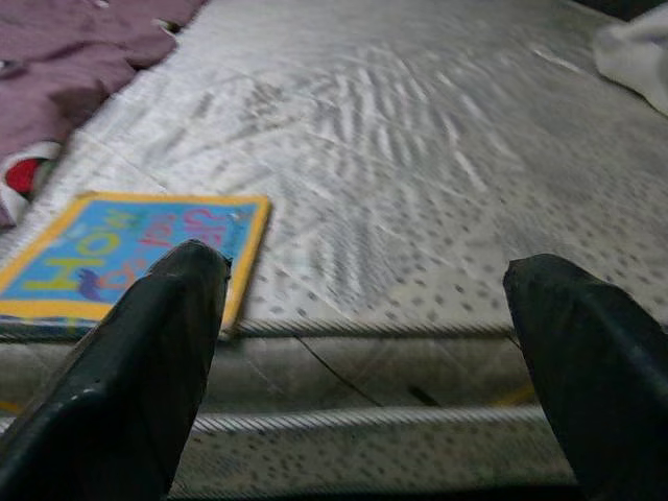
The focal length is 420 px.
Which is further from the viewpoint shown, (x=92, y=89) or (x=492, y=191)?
(x=92, y=89)

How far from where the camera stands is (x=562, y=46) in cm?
92.3

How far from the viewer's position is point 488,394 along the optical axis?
0.308 meters

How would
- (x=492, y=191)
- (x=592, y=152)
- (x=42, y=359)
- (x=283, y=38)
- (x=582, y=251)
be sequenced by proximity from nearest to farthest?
(x=42, y=359), (x=582, y=251), (x=492, y=191), (x=592, y=152), (x=283, y=38)

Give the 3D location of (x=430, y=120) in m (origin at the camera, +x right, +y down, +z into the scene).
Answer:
(0.129, -0.175, 0.581)

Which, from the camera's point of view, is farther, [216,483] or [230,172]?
[230,172]

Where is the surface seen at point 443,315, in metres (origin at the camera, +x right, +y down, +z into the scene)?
(0.078, 0.051, 0.309)

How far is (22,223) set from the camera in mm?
385

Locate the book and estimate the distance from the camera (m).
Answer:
(126, 256), 0.337 m

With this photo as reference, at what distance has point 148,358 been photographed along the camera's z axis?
60 millimetres

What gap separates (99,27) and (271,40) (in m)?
0.350

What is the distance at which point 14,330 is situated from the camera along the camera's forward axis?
28.3 centimetres

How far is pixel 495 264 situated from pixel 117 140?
1.510ft

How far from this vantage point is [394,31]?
971 millimetres

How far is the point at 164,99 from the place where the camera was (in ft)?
2.029

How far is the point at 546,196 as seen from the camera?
0.438 meters

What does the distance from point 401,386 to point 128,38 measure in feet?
2.704

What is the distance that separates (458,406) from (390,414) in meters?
0.051
